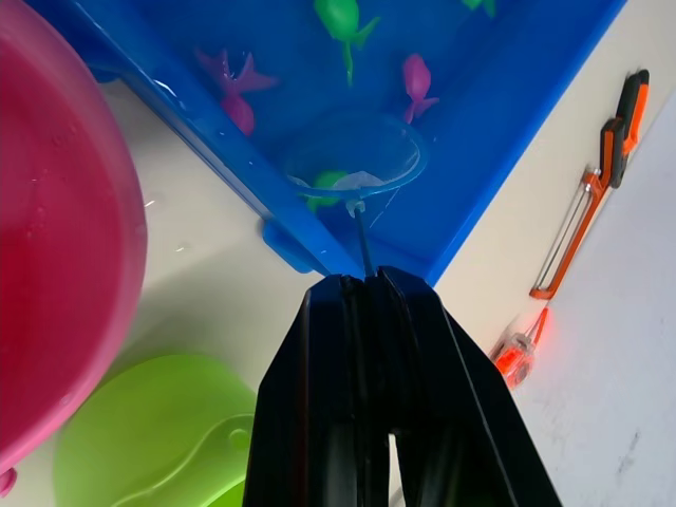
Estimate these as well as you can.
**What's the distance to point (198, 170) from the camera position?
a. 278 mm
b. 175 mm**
b

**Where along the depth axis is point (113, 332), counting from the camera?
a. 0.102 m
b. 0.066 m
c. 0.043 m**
a

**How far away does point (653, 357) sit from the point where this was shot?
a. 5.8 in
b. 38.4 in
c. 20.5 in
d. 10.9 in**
c

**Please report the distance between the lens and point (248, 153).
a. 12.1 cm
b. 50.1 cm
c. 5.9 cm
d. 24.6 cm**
a

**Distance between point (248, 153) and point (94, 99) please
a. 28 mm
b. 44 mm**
b

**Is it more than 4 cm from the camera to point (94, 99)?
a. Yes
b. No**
a

